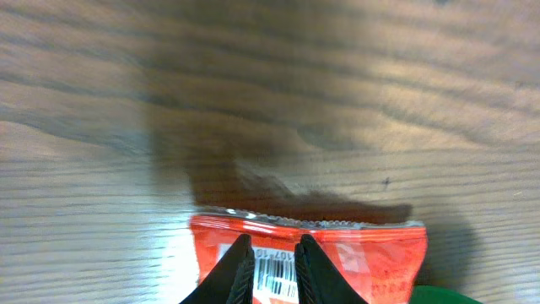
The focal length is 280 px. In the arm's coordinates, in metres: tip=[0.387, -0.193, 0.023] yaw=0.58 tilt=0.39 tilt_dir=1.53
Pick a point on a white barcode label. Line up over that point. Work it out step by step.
White barcode label: at (274, 279)
Where the gripper would land: (260, 231)
Gap right in the image ≈ 0.005 m
Gap up in the image ≈ -0.018 m
Image right, in the arm's axes = (cos(yaw), sin(yaw)) = (cos(0.58), sin(0.58)) = (0.836, 0.548)
Image up, in the arm's axes = (-sin(yaw), cos(yaw)) = (-0.548, 0.836)
Move = gap right · image right + gap up · image up = 0.005 · (0.836, 0.548) + (-0.018) · (-0.548, 0.836) = (0.014, -0.012) m
New position = tip + move = (0.387, -0.193) + (0.014, -0.012) = (0.401, -0.205) m
Distance to move = √(0.014² + (-0.012)²) = 0.018 m
Lined up to begin with (within 0.02 m)? 0.018 < 0.02, so yes
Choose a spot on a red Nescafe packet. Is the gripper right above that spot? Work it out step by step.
Red Nescafe packet: at (375, 252)
Where the gripper would land: (260, 231)
Gap right in the image ≈ 0.053 m
Gap up in the image ≈ -0.014 m
Image right, in the arm's axes = (cos(yaw), sin(yaw)) = (cos(0.58), sin(0.58)) = (0.836, 0.548)
Image up, in the arm's axes = (-sin(yaw), cos(yaw)) = (-0.548, 0.836)
Move = gap right · image right + gap up · image up = 0.053 · (0.836, 0.548) + (-0.014) · (-0.548, 0.836) = (0.052, 0.017) m
New position = tip + move = (0.387, -0.193) + (0.052, 0.017) = (0.439, -0.176) m
Distance to move = √(0.052² + 0.017²) = 0.055 m
Lined up (within 0.02 m)? 0.055 ≥ 0.02, so no
